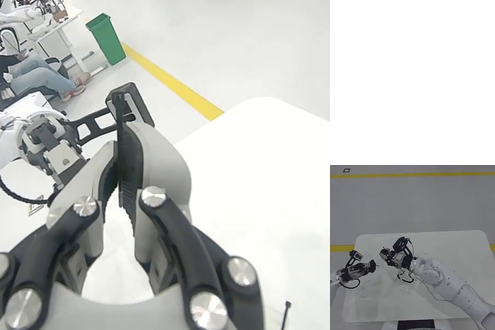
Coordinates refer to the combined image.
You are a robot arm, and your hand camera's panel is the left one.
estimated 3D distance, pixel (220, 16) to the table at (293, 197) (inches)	95
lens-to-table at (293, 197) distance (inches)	16
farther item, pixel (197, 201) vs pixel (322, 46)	pixel (322, 46)
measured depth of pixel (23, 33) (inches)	84
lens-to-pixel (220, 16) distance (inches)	90
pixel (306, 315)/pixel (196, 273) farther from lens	pixel (306, 315)
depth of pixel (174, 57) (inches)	84
